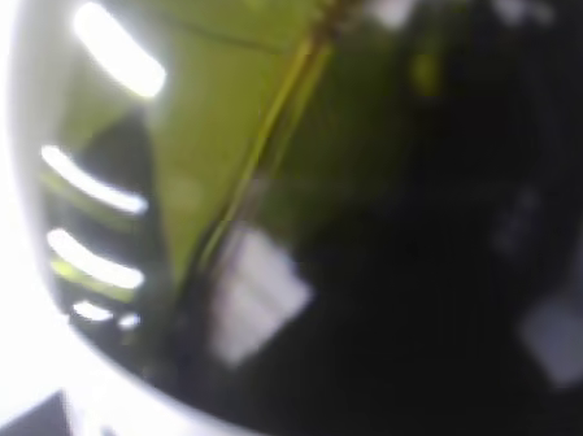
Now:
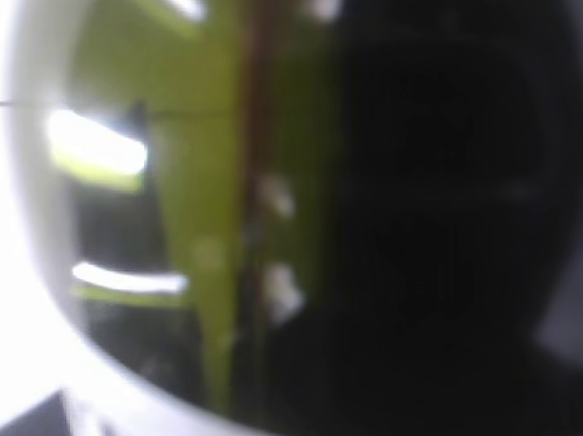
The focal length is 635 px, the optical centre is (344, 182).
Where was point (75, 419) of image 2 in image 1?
on the gripper
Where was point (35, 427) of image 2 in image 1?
on the gripper
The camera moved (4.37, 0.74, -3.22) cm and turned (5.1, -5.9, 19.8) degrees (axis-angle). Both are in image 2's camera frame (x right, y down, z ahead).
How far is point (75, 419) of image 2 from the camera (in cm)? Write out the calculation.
Match in image 1: it moves with the camera, so can't triangulate
Depth ≈ 8.2 cm
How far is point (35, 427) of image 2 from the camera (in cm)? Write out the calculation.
Match in image 1: it moves with the camera, so can't triangulate
Depth ≈ 7.8 cm
